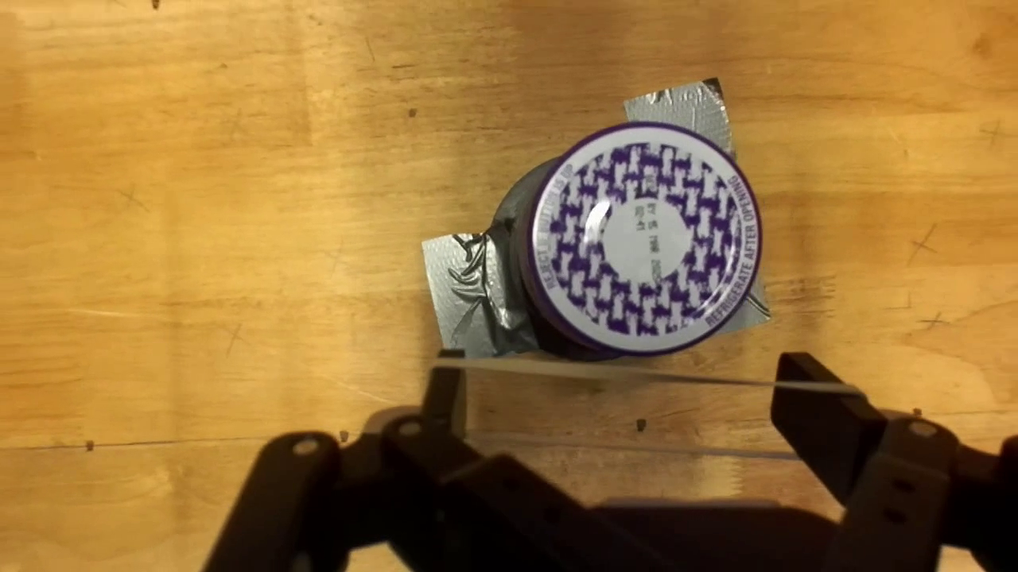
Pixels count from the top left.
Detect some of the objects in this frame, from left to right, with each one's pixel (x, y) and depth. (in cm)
silver duct tape: [479, 303]; 29.7 cm
jar with purple lid: [642, 238]; 16.3 cm

